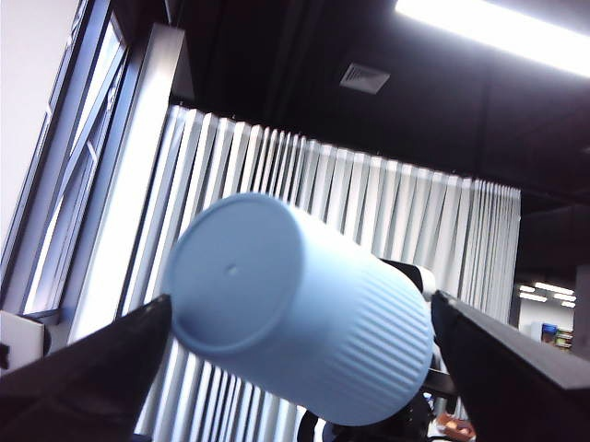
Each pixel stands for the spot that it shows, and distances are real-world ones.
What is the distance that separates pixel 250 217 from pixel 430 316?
0.074 m

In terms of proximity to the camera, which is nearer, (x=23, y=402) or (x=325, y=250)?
(x=23, y=402)

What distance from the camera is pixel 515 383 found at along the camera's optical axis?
9.1 centimetres

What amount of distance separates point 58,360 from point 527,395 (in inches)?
3.88

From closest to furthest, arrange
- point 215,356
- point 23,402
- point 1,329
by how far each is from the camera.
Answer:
point 23,402
point 215,356
point 1,329

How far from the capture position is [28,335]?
1092 mm

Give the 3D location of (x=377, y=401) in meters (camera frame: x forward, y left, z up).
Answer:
(0.137, -0.025, -0.059)

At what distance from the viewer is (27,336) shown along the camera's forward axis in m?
1.093

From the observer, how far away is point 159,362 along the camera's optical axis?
0.398 ft

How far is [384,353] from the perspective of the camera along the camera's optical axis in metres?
0.133

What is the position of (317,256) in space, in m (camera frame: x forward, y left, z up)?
(0.123, -0.005, -0.010)

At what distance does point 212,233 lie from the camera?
0.135 m

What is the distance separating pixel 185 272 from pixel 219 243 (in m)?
0.015

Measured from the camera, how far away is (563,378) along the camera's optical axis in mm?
81

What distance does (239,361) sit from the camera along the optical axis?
0.120 meters

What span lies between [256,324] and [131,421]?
3.9 centimetres

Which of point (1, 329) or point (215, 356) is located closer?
point (215, 356)

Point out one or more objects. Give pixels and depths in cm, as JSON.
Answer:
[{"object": "pale ribbed cup", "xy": [304, 312], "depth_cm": 11.7}]
